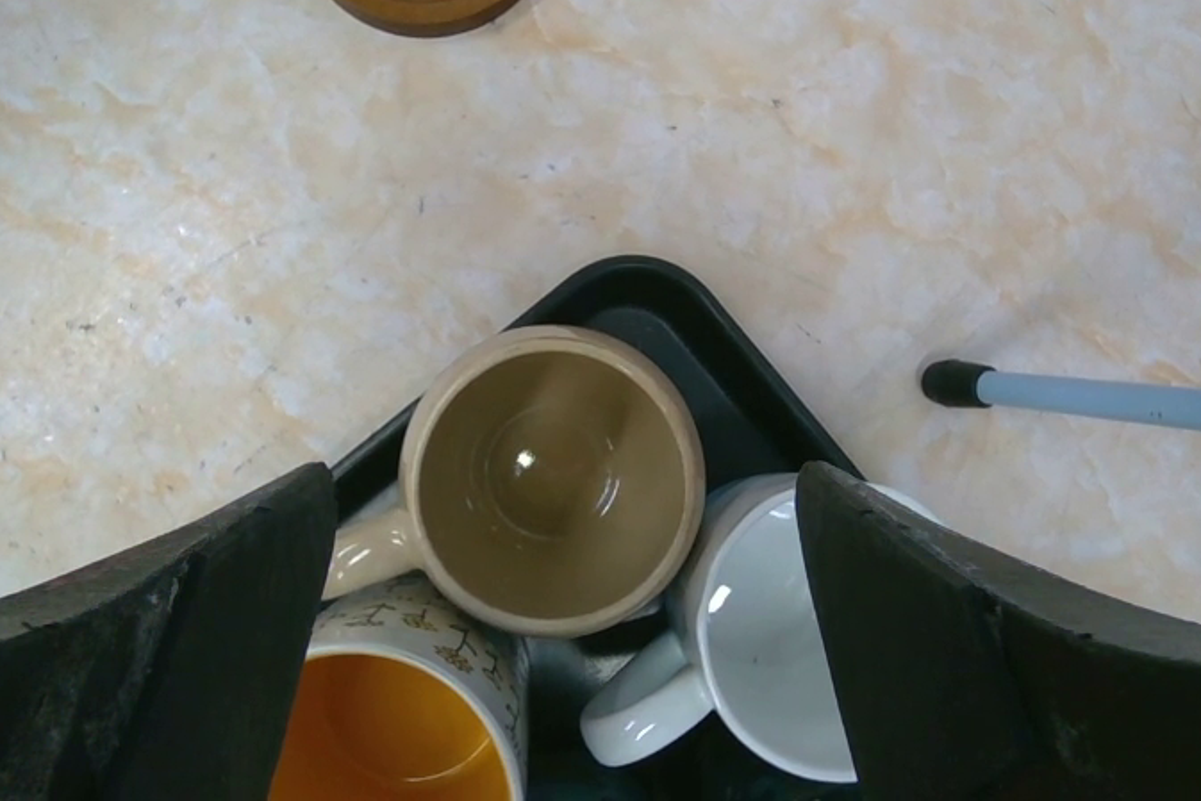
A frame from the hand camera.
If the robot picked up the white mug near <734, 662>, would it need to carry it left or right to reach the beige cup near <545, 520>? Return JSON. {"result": "left"}
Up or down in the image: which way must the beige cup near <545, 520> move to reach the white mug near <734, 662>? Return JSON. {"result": "down"}
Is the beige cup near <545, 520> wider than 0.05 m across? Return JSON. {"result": true}
